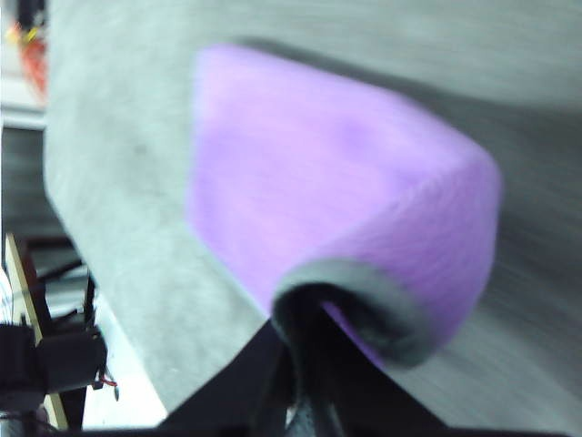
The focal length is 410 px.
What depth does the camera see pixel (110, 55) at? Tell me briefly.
The depth of pixel (110, 55) is 41.7 cm.
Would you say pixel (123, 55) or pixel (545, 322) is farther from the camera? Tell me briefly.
Of the two, pixel (123, 55) and pixel (545, 322), the farther is pixel (123, 55).
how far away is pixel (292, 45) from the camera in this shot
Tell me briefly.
Pixel (292, 45) is at a depth of 19.8 cm.
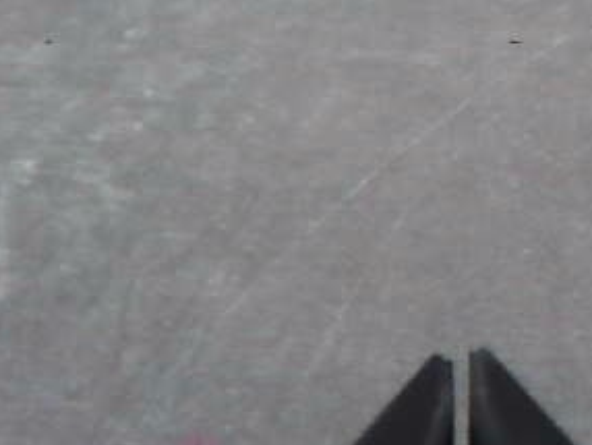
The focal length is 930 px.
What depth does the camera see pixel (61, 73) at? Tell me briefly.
The depth of pixel (61, 73) is 45.2 cm.
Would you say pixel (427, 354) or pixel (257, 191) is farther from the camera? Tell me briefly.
Of the two, pixel (427, 354) and pixel (257, 191), the farther is pixel (257, 191).
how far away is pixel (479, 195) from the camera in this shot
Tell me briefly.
Pixel (479, 195) is at a depth of 34.3 cm.
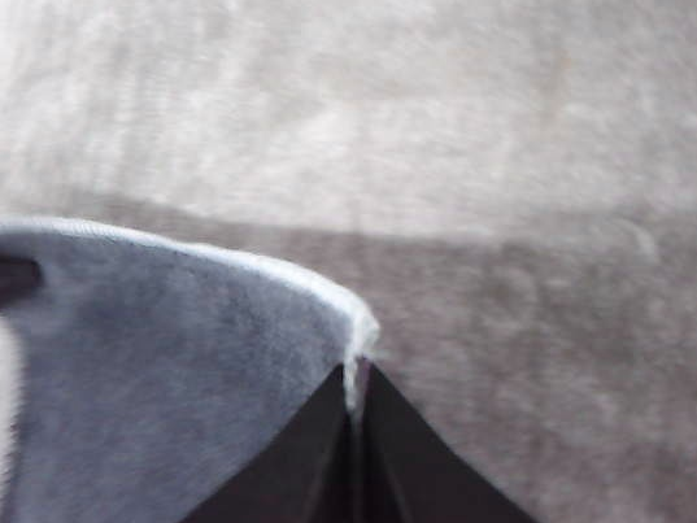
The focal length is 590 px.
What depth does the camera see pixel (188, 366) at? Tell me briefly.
The depth of pixel (188, 366) is 19.8 cm.
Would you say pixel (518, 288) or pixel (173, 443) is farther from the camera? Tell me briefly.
Of the two, pixel (518, 288) and pixel (173, 443), the farther is pixel (173, 443).
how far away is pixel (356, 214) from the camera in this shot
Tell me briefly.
Pixel (356, 214) is at a depth of 16.1 cm.
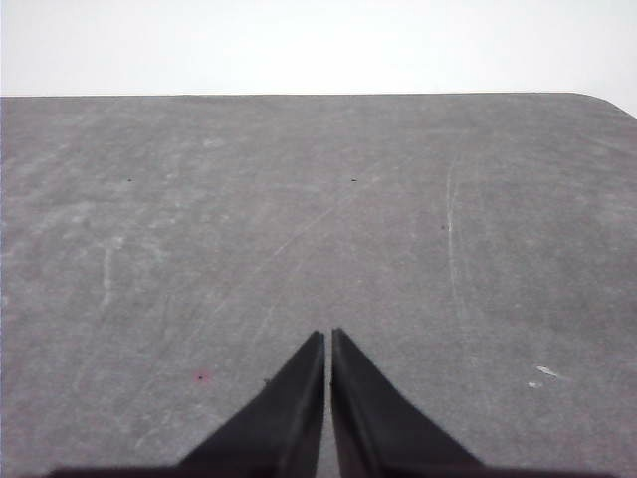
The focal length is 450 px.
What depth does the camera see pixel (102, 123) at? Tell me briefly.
The depth of pixel (102, 123) is 59.4 cm.
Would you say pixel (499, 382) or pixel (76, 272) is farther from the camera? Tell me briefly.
Of the two, pixel (499, 382) and pixel (76, 272), the farther is pixel (76, 272).
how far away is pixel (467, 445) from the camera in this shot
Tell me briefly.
Pixel (467, 445) is at a depth of 22.0 cm.
